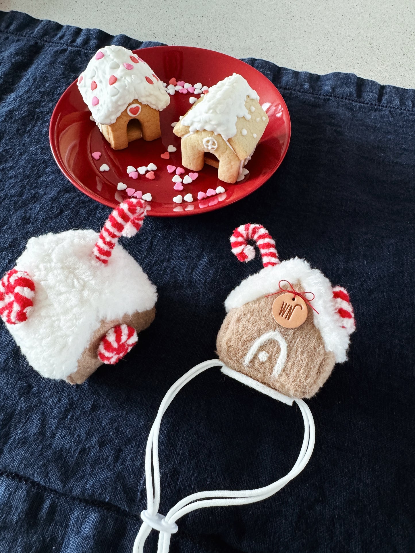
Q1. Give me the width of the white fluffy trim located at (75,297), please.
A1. 3.2 inches.

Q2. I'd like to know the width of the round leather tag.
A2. 0.8 inches.

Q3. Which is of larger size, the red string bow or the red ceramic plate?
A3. The red ceramic plate.

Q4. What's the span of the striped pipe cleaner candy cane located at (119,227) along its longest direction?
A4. 1.6 inches.

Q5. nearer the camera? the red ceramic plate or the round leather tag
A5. The round leather tag.

